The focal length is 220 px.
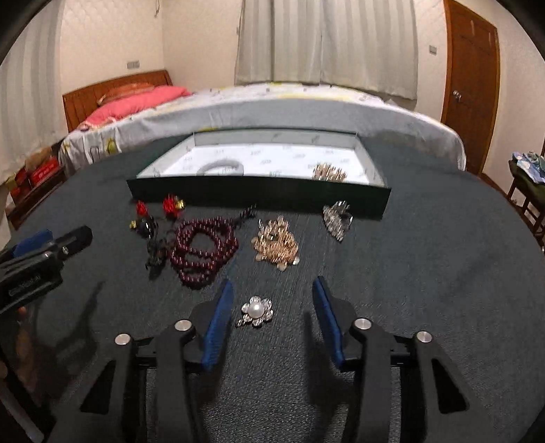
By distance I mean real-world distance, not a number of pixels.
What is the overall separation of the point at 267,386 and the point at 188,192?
21.1 centimetres

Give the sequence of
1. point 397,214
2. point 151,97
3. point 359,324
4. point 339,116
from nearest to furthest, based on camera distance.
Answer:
point 359,324 → point 397,214 → point 339,116 → point 151,97

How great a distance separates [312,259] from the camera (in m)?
0.169

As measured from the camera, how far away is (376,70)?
133.6 cm

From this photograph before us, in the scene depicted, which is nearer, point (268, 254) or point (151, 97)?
point (268, 254)

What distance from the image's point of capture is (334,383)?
9.2 centimetres

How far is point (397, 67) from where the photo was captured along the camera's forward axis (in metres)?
1.259

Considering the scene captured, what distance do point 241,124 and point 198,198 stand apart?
0.456 m

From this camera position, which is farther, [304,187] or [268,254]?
[304,187]

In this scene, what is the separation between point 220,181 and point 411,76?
6.894 ft

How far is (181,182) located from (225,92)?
118.5 cm

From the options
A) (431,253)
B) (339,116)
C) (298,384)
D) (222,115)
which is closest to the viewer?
(298,384)

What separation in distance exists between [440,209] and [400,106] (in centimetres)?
194.7

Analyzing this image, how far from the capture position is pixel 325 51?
1.373 meters

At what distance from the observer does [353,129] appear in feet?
1.754

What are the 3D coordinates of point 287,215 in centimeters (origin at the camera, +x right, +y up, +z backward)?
(1.5, 0.6, -21.5)

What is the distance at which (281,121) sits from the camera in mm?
574

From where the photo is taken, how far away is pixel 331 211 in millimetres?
202

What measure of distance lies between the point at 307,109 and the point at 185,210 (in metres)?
0.483

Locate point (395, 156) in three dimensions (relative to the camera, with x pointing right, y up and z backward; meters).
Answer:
(0.244, 0.133, -0.365)

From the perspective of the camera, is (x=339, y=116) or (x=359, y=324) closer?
(x=359, y=324)

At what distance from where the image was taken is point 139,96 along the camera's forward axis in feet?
3.557

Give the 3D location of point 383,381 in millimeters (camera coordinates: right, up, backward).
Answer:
(34, -47, -44)
